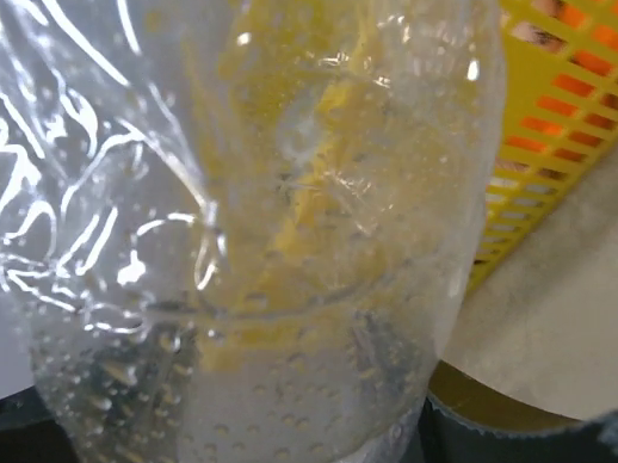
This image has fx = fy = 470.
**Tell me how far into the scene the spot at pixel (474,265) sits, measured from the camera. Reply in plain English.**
The z-distance from the camera to the spot at pixel (474,265) is 41.7 cm.

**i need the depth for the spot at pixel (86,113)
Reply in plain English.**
In camera coordinates, the spot at pixel (86,113) has a depth of 15.5 cm.

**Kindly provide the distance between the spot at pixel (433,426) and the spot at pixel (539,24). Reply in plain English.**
Between the spot at pixel (433,426) and the spot at pixel (539,24), the distance is 24.4 cm.

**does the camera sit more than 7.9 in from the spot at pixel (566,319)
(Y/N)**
Y

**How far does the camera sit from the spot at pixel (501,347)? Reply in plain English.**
Measured from the camera, the spot at pixel (501,347) is 41.8 cm away.

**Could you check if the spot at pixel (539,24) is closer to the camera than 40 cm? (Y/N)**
Y

